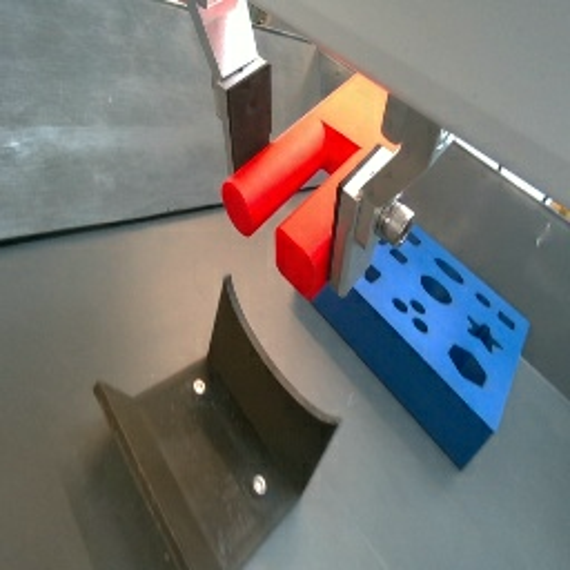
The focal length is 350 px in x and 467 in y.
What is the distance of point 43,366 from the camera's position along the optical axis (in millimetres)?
260

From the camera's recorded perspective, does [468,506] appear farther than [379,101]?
Yes

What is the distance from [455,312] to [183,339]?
0.32 metres

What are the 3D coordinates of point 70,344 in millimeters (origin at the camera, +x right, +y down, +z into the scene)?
(-168, 36, 279)

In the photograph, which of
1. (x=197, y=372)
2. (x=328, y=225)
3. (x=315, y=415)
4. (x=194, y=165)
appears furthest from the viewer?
(x=194, y=165)

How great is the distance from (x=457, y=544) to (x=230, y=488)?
0.20 meters

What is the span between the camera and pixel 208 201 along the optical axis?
1.515 ft

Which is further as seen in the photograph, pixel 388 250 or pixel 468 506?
pixel 388 250

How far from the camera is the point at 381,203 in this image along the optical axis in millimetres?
108

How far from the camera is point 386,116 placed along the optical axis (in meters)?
0.10

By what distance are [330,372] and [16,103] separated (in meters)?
0.36

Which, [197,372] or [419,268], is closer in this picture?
[197,372]

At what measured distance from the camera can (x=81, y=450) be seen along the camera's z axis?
0.23 metres

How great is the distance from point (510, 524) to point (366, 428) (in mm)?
146

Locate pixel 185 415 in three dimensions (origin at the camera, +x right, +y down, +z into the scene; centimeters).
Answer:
(-7.1, 7.5, 26.7)

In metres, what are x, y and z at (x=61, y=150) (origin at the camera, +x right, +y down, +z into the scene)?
(-0.219, -0.102, 0.348)

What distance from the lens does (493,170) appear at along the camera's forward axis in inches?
20.79

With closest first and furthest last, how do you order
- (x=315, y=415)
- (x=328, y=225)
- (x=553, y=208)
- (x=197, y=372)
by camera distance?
1. (x=328, y=225)
2. (x=315, y=415)
3. (x=197, y=372)
4. (x=553, y=208)

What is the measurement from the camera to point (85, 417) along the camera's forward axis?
248 mm

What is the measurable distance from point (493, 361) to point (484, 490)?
10.5 centimetres

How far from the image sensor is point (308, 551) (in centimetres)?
24.3

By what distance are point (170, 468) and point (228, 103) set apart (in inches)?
7.43

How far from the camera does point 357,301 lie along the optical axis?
0.38m
